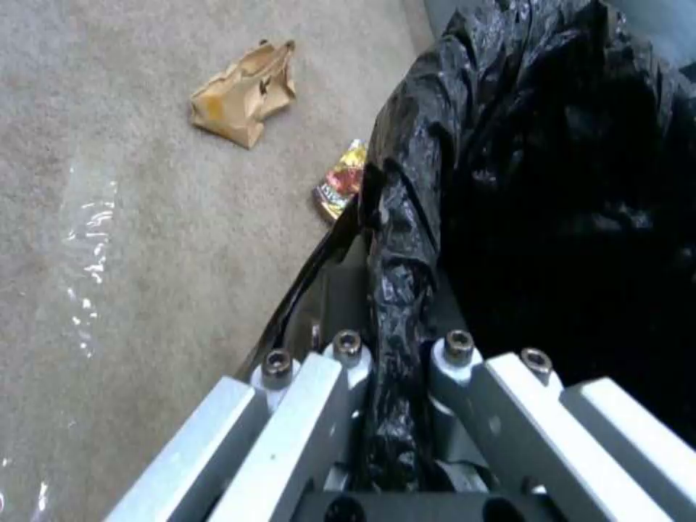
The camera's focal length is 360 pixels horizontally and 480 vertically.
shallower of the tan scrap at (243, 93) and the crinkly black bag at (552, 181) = crinkly black bag
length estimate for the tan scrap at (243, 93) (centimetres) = 17.5
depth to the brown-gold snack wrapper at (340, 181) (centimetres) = 57.9
